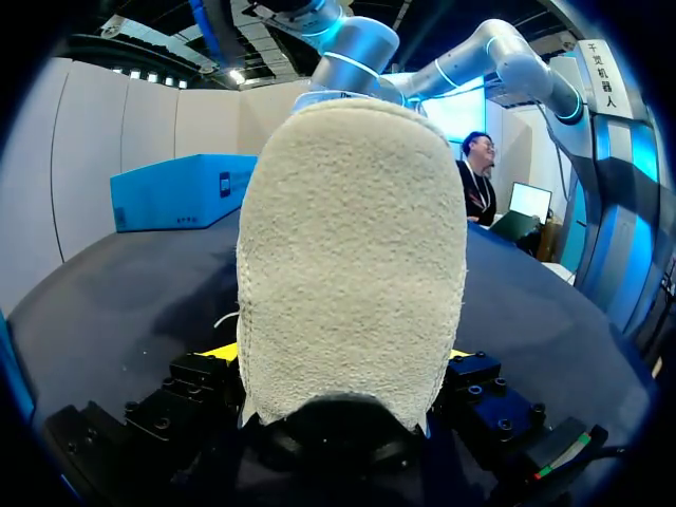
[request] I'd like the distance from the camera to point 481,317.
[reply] approx. 0.17 m
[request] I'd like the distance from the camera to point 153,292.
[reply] approx. 0.17 m
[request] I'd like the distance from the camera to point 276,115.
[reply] approx. 2.07 m
